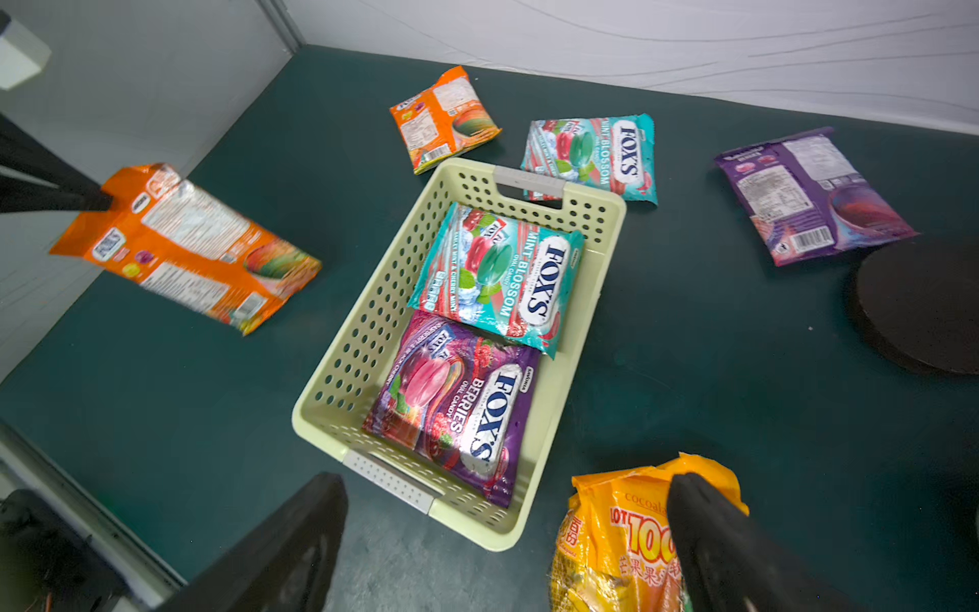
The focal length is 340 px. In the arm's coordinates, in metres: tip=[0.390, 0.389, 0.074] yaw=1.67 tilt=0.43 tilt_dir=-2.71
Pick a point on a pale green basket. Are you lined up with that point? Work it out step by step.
Pale green basket: at (366, 339)
Where the gripper would land: (537, 340)
Error right in the picture ≈ -0.173 m
Error up in the picture ≈ -0.003 m
Picture right, in the arm's axes = (cos(yaw), sin(yaw)) = (cos(1.67), sin(1.67)) = (-0.099, 0.995)
Picture up, in the arm's axes = (-sin(yaw), cos(yaw)) = (-0.995, -0.099)
Move = error right × picture right + error up × picture up = -0.173 × (-0.099, 0.995) + (-0.003) × (-0.995, -0.099) = (0.020, -0.172) m
Goal = tip + move = (0.390, 0.389) + (0.020, -0.172) = (0.410, 0.217) m
Distance to move = √(0.020² + (-0.172)²) = 0.173 m
Lined up (within 0.02 m)? 0.173 ≥ 0.02, so no
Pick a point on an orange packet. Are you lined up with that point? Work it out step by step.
Orange packet: at (186, 244)
Where the gripper would land: (537, 340)
Error right in the picture ≈ -0.346 m
Error up in the picture ≈ 0.085 m
Picture right, in the arm's axes = (cos(yaw), sin(yaw)) = (cos(1.67), sin(1.67)) = (-0.099, 0.995)
Picture up, in the arm's axes = (-sin(yaw), cos(yaw)) = (-0.995, -0.099)
Move = error right × picture right + error up × picture up = -0.346 × (-0.099, 0.995) + 0.085 × (-0.995, -0.099) = (-0.050, -0.353) m
Goal = tip + move = (0.390, 0.389) + (-0.050, -0.353) = (0.340, 0.036) m
Distance to move = √((-0.050)² + (-0.353)²) = 0.357 m
Lined up (within 0.02 m)? 0.357 ≥ 0.02, so no
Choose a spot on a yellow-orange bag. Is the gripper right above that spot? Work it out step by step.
Yellow-orange bag: at (620, 534)
Where the gripper would land: (537, 340)
Error right in the picture ≈ 0.064 m
Error up in the picture ≈ -0.114 m
Picture right, in the arm's axes = (cos(yaw), sin(yaw)) = (cos(1.67), sin(1.67)) = (-0.099, 0.995)
Picture up, in the arm's axes = (-sin(yaw), cos(yaw)) = (-0.995, -0.099)
Move = error right × picture right + error up × picture up = 0.064 × (-0.099, 0.995) + (-0.114) × (-0.995, -0.099) = (0.107, 0.075) m
Goal = tip + move = (0.390, 0.389) + (0.107, 0.075) = (0.497, 0.464) m
Distance to move = √(0.107² + 0.075²) = 0.131 m
Lined up (within 0.02 m)? 0.131 ≥ 0.02, so no
